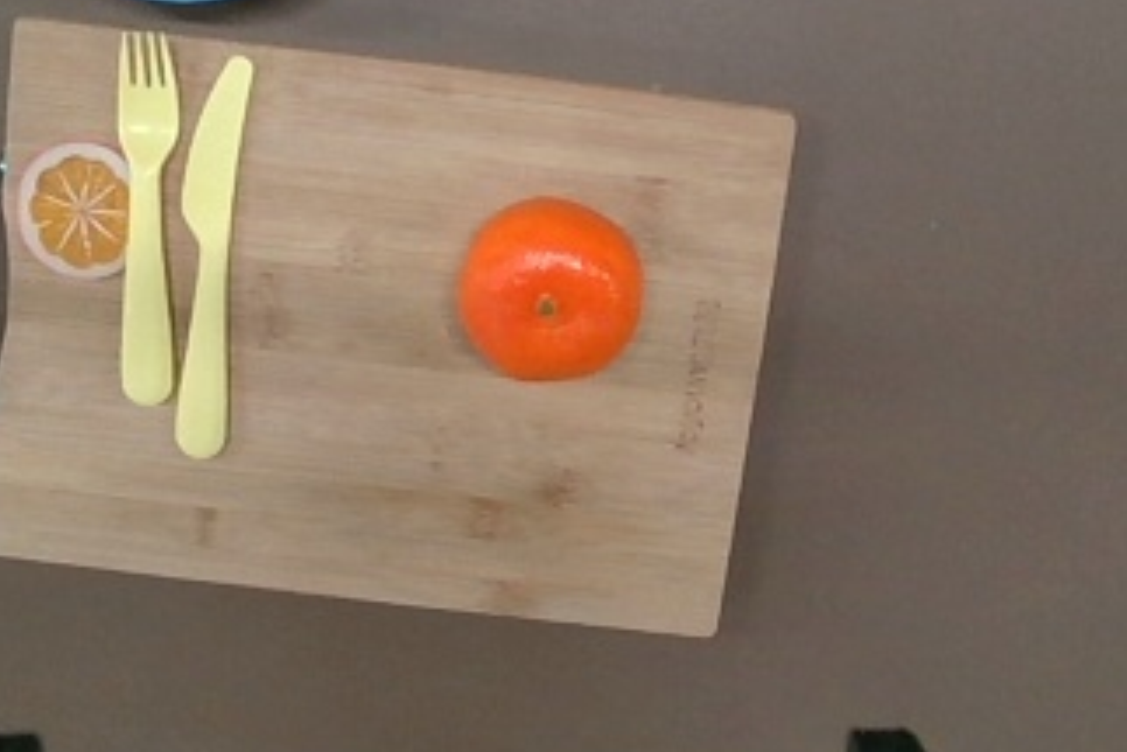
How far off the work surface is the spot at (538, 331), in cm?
6.9 cm
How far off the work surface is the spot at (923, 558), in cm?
0.0 cm
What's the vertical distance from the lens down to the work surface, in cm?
58.5 cm
